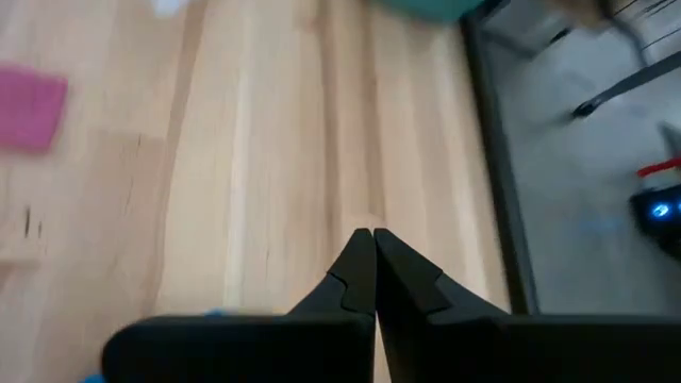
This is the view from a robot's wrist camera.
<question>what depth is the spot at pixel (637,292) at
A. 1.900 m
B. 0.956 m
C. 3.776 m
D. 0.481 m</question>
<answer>A. 1.900 m</answer>
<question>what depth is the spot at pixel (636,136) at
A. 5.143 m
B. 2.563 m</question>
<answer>B. 2.563 m</answer>
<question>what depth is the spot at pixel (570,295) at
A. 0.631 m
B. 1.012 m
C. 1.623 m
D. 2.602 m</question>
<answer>C. 1.623 m</answer>
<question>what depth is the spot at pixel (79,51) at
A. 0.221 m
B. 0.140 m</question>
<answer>A. 0.221 m</answer>
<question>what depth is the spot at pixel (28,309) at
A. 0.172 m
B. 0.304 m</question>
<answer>A. 0.172 m</answer>
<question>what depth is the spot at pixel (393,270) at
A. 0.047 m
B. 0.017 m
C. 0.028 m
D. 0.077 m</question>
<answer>D. 0.077 m</answer>
